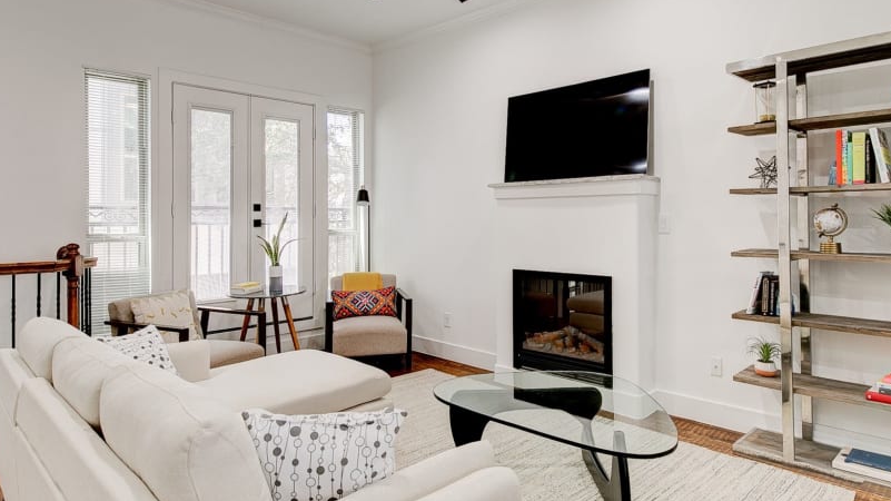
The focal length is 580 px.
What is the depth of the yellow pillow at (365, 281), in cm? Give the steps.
Opposite edges: (341, 281), (382, 280)
True size ~ 37.2 cm
Apparent size = sqrt((382 - 341)**2 + (281 - 280)**2) = 41 px
Distance from the camera = focal length * true size / apparent size = 580 * 37.2 / 41 = 526.2 cm
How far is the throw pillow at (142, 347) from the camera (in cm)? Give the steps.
Opposite edges: (96, 338), (175, 367)
True size ~ 37.0 cm
Apparent size = sqrt((175 - 96)**2 + (367 - 338)**2) = 84 px
Distance from the camera = focal length * true size / apparent size = 580 * 37.0 / 84 = 255.5 cm
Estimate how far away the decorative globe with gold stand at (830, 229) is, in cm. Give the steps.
Opposite edges: (834, 203), (833, 254)
True size ~ 25.4 cm
Apparent size = sqrt((834 - 833)**2 + (254 - 203)**2) = 51 px
Distance from the camera = focal length * true size / apparent size = 580 * 25.4 / 51 = 288.9 cm
